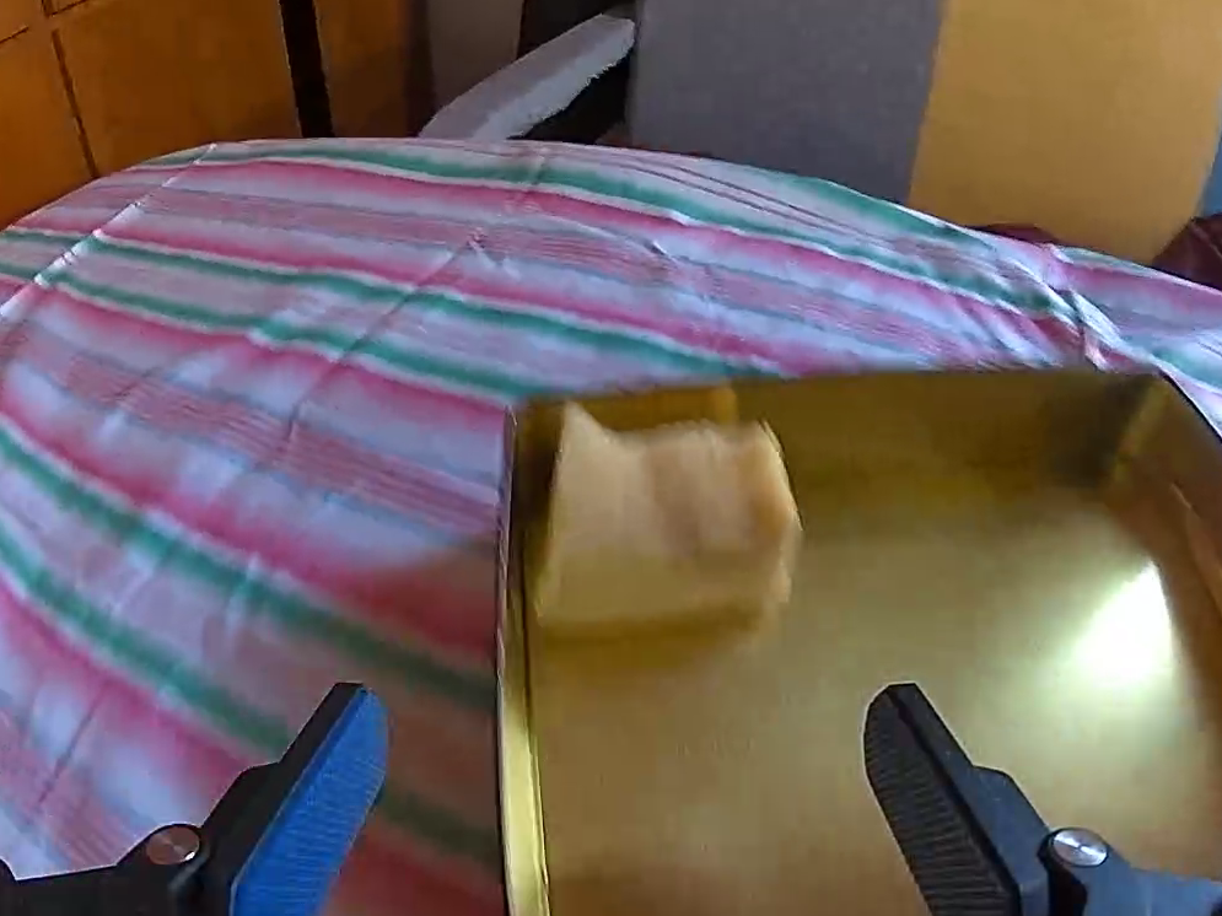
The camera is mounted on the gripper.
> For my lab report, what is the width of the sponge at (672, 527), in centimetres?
approximately 7.3 cm
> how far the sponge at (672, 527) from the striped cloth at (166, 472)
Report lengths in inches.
approximately 9.4 in
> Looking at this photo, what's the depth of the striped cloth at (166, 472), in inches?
approximately 11.8 in
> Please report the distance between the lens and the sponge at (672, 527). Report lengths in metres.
approximately 0.216 m
